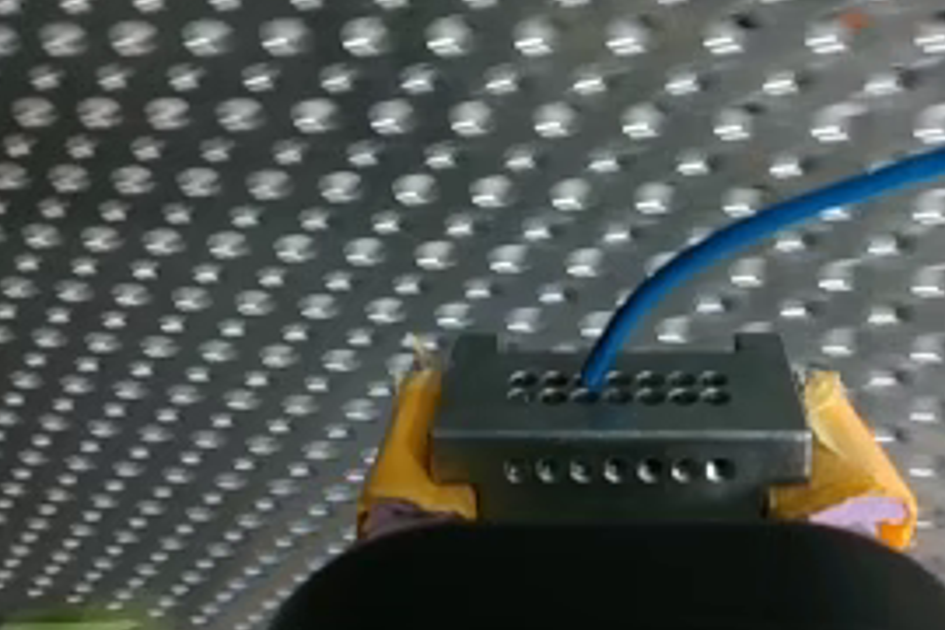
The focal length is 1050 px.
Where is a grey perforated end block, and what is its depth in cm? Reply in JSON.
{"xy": [670, 446], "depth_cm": 11.2}
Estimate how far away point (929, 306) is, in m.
0.237
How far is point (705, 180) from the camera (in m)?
0.230
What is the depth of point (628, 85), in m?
0.220
